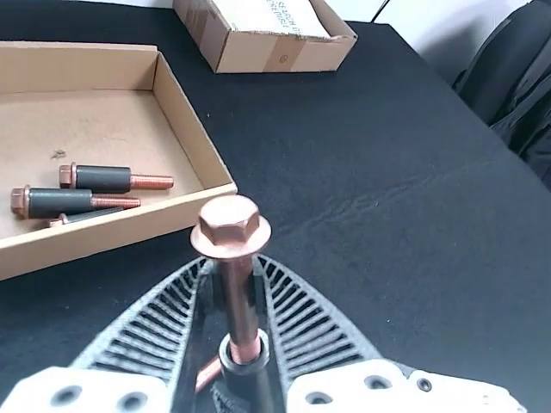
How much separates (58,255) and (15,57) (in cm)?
14.7

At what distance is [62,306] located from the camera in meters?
0.22

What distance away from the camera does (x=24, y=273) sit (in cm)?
22.0

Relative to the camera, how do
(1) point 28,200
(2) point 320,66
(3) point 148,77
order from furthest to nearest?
1. (2) point 320,66
2. (3) point 148,77
3. (1) point 28,200

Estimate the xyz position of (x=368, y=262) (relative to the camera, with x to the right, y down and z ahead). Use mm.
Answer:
(85, 54, 332)

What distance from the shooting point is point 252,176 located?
1.105 ft

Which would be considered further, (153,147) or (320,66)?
(320,66)

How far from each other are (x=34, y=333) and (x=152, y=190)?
0.12 m

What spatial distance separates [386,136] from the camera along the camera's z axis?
46.2 centimetres

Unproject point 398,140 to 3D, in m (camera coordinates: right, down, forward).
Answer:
(0.154, -0.070, 0.466)

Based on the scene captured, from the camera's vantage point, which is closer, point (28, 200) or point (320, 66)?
point (28, 200)

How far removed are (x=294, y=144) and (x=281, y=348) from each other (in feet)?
1.02

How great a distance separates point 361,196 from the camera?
0.38m

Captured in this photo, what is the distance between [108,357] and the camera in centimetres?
8.3

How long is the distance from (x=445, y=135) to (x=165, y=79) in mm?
379

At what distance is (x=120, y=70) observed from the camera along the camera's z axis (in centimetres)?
31.2

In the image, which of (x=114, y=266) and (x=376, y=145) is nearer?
(x=114, y=266)

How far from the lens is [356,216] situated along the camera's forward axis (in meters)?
0.36

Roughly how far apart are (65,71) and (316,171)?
0.22 meters

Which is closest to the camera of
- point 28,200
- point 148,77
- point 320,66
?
point 28,200

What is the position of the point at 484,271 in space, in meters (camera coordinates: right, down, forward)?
(0.213, 0.071, 0.388)

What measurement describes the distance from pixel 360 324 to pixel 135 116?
243 millimetres

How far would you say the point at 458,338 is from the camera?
12.75 inches
